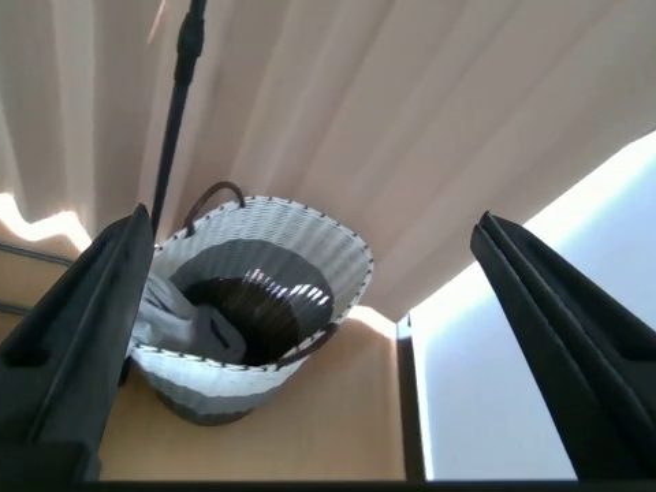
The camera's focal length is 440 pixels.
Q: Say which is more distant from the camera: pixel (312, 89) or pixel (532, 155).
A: Pixel (532, 155)
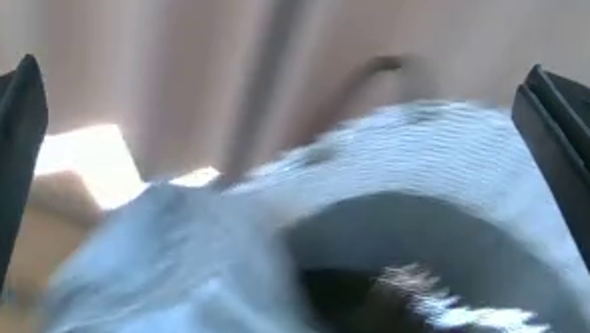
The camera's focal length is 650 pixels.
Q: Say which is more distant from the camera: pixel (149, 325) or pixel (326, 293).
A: Pixel (326, 293)
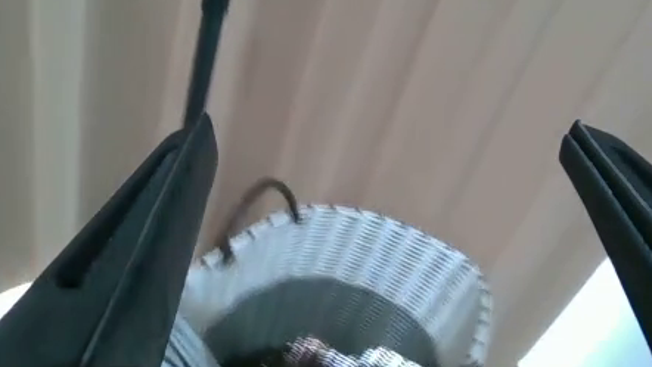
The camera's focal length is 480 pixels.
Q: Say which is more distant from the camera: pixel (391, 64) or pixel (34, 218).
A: Pixel (34, 218)
